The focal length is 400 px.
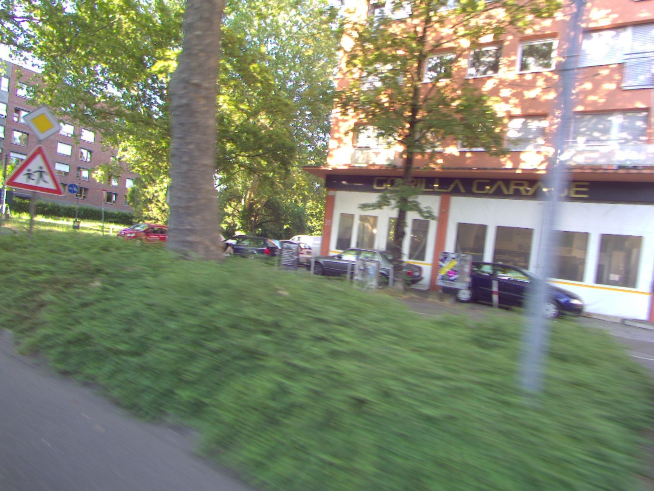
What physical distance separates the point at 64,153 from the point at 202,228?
71778mm

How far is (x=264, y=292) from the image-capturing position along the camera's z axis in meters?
3.70

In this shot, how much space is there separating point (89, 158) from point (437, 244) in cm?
6936

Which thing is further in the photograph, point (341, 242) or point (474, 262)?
point (341, 242)

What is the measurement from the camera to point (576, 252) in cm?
1372

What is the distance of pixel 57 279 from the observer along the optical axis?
4985mm

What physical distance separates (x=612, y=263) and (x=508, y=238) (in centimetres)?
1151

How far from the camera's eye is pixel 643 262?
12773 millimetres

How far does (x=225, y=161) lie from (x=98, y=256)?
12877 millimetres

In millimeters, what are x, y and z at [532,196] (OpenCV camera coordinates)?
(7514, -1720, 14541)

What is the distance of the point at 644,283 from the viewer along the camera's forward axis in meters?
12.7

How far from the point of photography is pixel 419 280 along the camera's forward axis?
1493 centimetres

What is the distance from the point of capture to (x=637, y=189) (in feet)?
42.1

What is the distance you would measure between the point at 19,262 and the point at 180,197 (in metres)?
2.24

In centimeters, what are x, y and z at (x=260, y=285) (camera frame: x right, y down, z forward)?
(-63, 37, 386)

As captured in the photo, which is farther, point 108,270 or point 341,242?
point 341,242

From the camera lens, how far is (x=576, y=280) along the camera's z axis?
543 inches

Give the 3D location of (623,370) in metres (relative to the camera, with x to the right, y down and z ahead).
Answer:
(3.25, 1.32, 4.27)

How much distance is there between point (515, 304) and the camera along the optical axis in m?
12.6

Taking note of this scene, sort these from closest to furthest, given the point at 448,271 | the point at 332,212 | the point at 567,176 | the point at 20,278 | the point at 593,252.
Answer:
1. the point at 567,176
2. the point at 20,278
3. the point at 448,271
4. the point at 593,252
5. the point at 332,212

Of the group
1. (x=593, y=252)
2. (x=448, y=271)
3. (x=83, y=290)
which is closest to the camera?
(x=83, y=290)

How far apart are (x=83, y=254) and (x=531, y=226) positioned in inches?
554

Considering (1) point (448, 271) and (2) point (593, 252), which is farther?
(2) point (593, 252)
